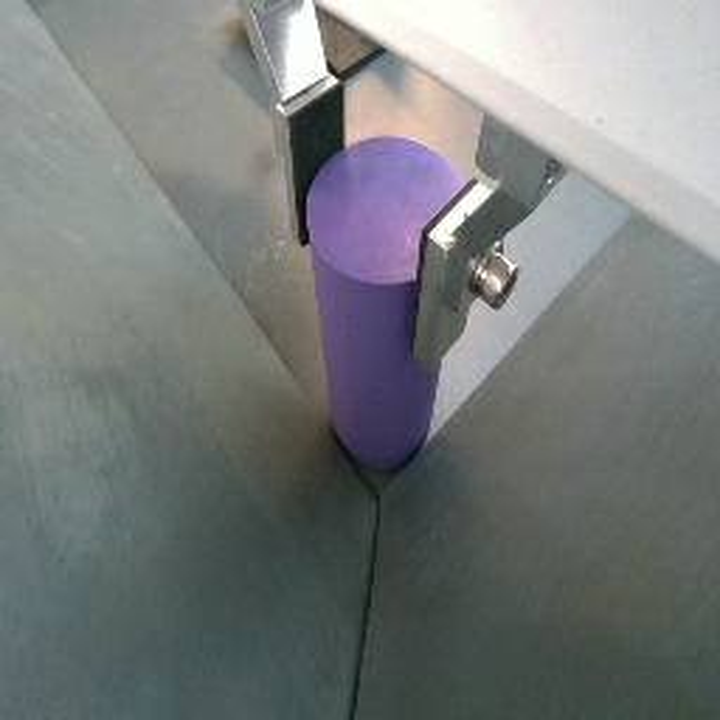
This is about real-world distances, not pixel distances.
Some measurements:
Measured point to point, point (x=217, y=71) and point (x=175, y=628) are 33.5 cm apart.
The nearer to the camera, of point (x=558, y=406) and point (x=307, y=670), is point (x=307, y=670).
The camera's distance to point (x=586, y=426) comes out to 14.6 cm.
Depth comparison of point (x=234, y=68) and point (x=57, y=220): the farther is point (x=234, y=68).
